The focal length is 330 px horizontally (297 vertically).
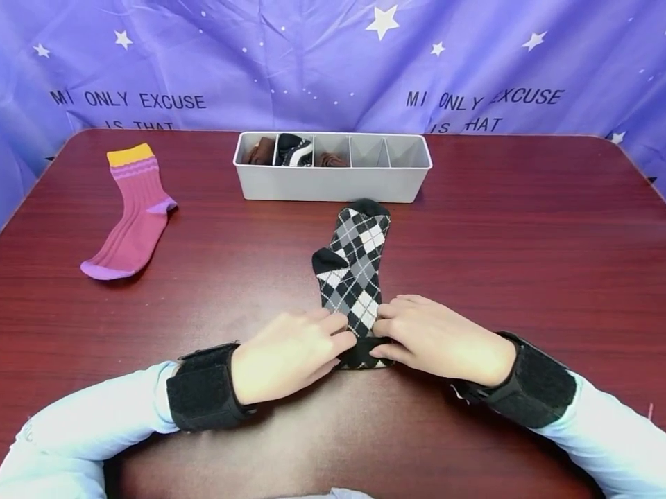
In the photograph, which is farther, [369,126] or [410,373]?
[369,126]

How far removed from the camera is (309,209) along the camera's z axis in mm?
497

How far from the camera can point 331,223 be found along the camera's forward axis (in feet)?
1.584

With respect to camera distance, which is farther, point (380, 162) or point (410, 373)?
point (380, 162)

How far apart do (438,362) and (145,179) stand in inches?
19.97

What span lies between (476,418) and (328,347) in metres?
0.194

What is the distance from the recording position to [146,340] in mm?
362

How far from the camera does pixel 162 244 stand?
44.3cm

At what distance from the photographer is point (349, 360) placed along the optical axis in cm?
35.1

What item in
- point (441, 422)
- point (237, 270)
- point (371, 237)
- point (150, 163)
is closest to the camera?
point (441, 422)

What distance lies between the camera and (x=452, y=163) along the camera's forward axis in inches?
23.76

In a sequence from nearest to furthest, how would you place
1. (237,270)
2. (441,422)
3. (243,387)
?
(243,387)
(441,422)
(237,270)

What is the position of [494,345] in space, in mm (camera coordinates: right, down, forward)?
(132, 87, 282)

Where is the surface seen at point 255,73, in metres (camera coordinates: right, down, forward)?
(-0.126, -0.316, 0.517)

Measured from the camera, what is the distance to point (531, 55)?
518mm

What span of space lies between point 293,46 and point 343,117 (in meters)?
0.155

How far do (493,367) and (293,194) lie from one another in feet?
1.106

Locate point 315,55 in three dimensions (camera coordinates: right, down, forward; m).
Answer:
(-0.027, -0.320, 0.481)

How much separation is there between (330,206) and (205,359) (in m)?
0.316

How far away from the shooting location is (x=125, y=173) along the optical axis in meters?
0.508

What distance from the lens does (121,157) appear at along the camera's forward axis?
0.525m

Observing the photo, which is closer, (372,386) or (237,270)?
(372,386)

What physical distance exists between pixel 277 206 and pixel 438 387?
13.40 inches
